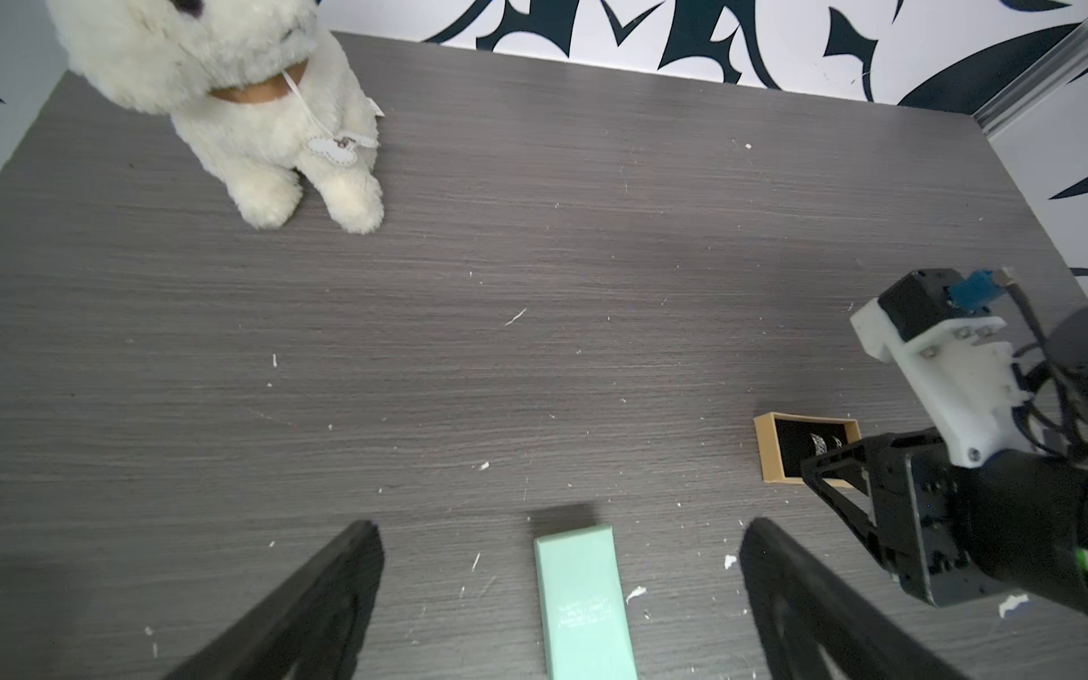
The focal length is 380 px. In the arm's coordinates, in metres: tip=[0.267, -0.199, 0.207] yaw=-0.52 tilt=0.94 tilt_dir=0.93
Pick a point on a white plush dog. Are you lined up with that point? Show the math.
White plush dog: at (160, 52)
Where the gripper would land, going straight down: (509, 532)
Error right in the picture: about -0.194 m
Error up in the picture: about 0.204 m
Picture right, in the arm's axes = (cos(yaw), sin(yaw)) = (cos(-0.52), sin(-0.52)) = (0.868, -0.497)
Picture up, in the arm's axes = (-sin(yaw), cos(yaw)) = (0.497, 0.868)
Move = error right * picture right + error up * picture up = -0.194 * (0.868, -0.497) + 0.204 * (0.497, 0.868) = (-0.067, 0.273) m
New position = tip + move = (0.267, -0.199) + (-0.067, 0.273) = (0.200, 0.074) m
Length of the move = sqrt((-0.067)^2 + 0.273^2) = 0.281 m
Lined up (within 0.02 m)? 0.281 >= 0.02, so no
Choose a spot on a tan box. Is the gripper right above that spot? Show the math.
Tan box: at (768, 421)
Where the gripper would land, going straight down: (509, 532)
Error right in the picture: about 0.207 m
Error up in the picture: about 0.076 m
Picture right, in the arm's axes = (cos(yaw), sin(yaw)) = (cos(-0.52), sin(-0.52)) = (0.868, -0.497)
Picture up, in the arm's axes = (-sin(yaw), cos(yaw)) = (0.497, 0.868)
Move = error right * picture right + error up * picture up = 0.207 * (0.868, -0.497) + 0.076 * (0.497, 0.868) = (0.217, -0.037) m
New position = tip + move = (0.267, -0.199) + (0.217, -0.037) = (0.484, -0.236) m
Length of the move = sqrt(0.217^2 + (-0.037)^2) = 0.220 m
Lined up (within 0.02 m)? 0.220 >= 0.02, so no
